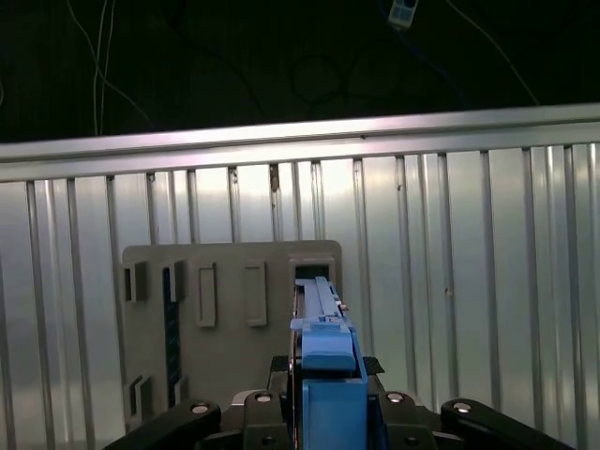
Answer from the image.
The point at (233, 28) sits 1.178 metres from the camera.
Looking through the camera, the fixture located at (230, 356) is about 0.349 metres away.
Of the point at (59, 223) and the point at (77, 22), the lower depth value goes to the point at (59, 223).
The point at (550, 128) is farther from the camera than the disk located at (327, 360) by 0.226 metres.
